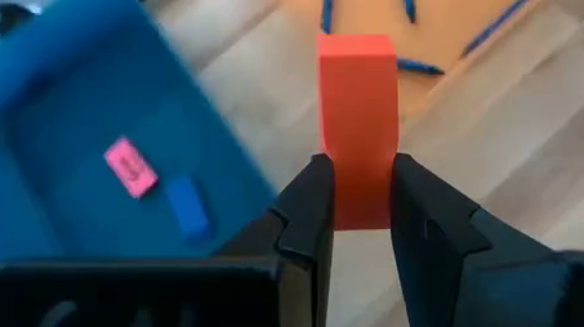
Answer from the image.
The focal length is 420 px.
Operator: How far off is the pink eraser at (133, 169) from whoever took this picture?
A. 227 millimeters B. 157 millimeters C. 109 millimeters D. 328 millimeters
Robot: D. 328 millimeters
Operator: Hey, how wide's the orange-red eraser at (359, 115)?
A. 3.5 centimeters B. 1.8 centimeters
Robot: B. 1.8 centimeters
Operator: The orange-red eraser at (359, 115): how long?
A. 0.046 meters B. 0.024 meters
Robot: A. 0.046 meters
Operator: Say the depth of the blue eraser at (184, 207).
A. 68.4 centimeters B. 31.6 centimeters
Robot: B. 31.6 centimeters
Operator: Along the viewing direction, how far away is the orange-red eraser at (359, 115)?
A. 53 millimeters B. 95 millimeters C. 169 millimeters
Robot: B. 95 millimeters
